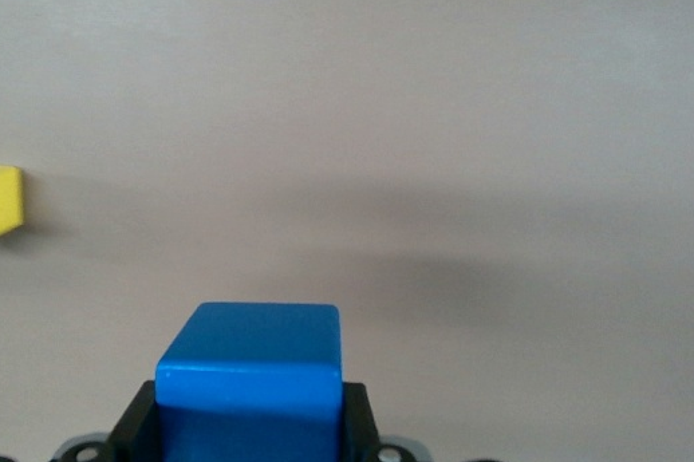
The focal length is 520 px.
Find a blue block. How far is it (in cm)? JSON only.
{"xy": [248, 382], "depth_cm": 13.2}
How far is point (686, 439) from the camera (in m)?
0.49
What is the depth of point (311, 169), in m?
0.43
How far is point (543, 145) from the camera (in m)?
0.42
